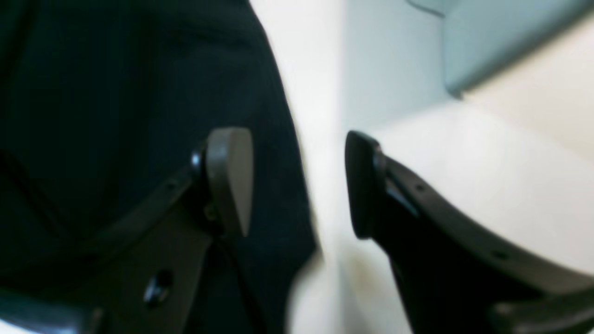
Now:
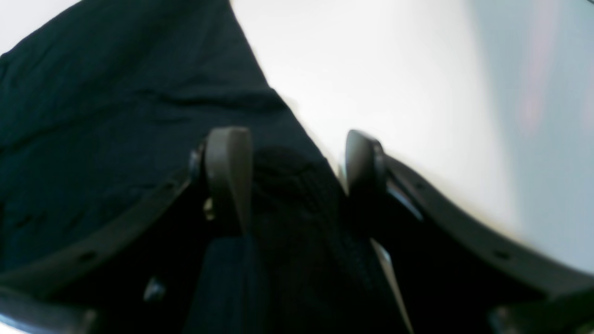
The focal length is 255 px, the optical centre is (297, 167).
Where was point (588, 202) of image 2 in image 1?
[367, 90]
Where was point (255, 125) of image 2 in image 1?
[235, 17]
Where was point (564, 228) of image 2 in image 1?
[357, 97]
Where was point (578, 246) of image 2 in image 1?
[360, 103]
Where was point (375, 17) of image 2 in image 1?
out of view
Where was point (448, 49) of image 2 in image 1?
[333, 16]
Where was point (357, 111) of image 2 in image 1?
[287, 29]
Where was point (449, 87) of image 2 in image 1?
[330, 32]
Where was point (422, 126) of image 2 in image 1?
[315, 45]
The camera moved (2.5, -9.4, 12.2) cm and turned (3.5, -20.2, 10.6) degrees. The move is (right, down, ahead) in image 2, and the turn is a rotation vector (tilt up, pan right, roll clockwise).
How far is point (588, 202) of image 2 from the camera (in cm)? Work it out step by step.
In image 1: (367, 90)
Lens distortion: too large to triangulate
Estimated depth ≈ 9.6 cm
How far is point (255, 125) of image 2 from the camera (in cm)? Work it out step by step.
In image 1: (235, 17)
Lens distortion: small
Corrected for the turn = (235, 17) rotated by (-3.5, 20.2, -10.6) degrees = (303, 47)
Parallax in y = 47 - 125 = -78 px
Pixels from centre = 47 - 167 = -120 px
Depth = (focal length * move down - pixels from centre * move ahead) / parallax = (255 * (-9.4) - (-120) * 12.2) / (-78) = (-2397 - (-1464)) / (-78) = -933 / (-78) = 12.0 cm
